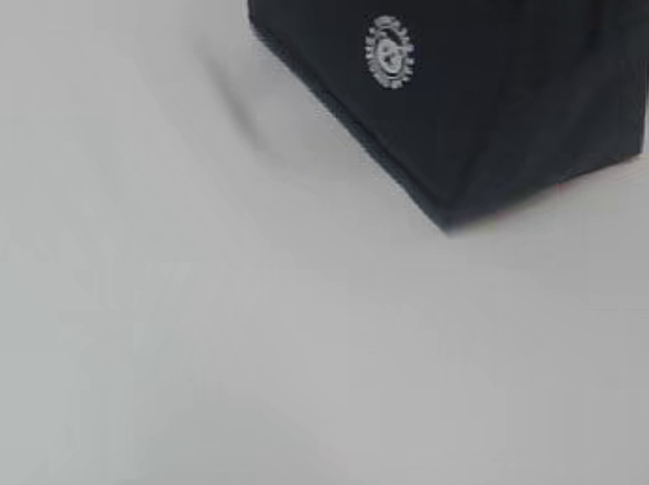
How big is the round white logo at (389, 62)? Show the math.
Actual span ≈ 3.5 cm
Opposite edges: (389, 15), (389, 88)
Span in pixels = 88 - 15 = 73 px
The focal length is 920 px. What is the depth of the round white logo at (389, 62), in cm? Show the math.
Distance from the camera = focal length × actual span / span in pixels = 920 × 3.5 / 73 = 44.1 cm
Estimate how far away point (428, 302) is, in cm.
43.9
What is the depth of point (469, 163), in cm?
43.0
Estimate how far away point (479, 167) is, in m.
0.430
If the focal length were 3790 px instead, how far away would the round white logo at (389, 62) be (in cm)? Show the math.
Distance from the camera = focal length × actual span / span in pixels = 3790 × 3.5 / 73 = 181.7 cm
